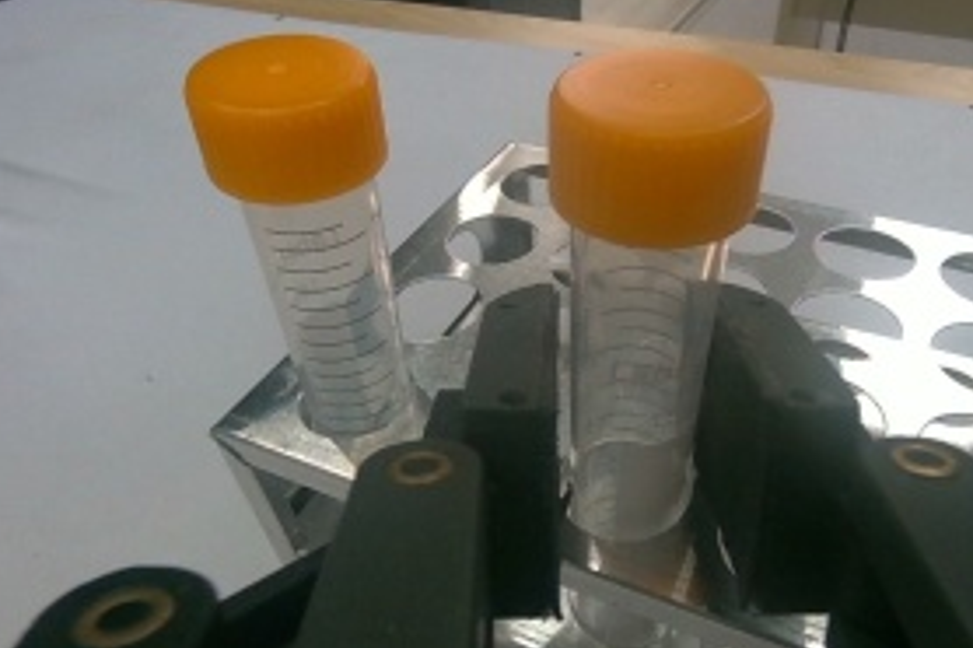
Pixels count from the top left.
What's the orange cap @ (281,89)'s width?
1.9 centimeters
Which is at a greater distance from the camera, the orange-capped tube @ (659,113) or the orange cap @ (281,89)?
The orange cap
